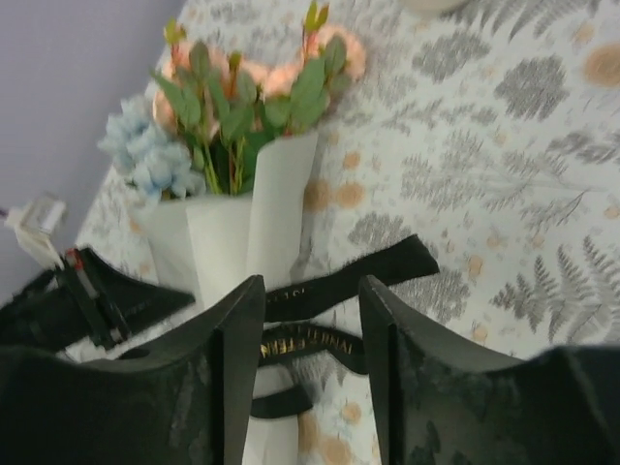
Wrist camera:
How much greater is the camera distance to the surface at x=180, y=17 than to the surface at x=279, y=213?
A) 232 mm
B) 893 mm
C) 455 mm
D) 1751 mm
A) 232 mm
Find the distance between the surface at x=339, y=232 and the camera.
A) 154 mm
B) 246 mm
C) 632 mm
D) 395 mm
D) 395 mm
Can you tell me which is farther away, the surface at x=46, y=325 or the surface at x=170, y=232?
A) the surface at x=170, y=232
B) the surface at x=46, y=325
A) the surface at x=170, y=232
Compute the depth of the surface at x=321, y=87 in camera coordinates.
A) 198 mm
B) 387 mm
C) 102 mm
D) 755 mm
B) 387 mm
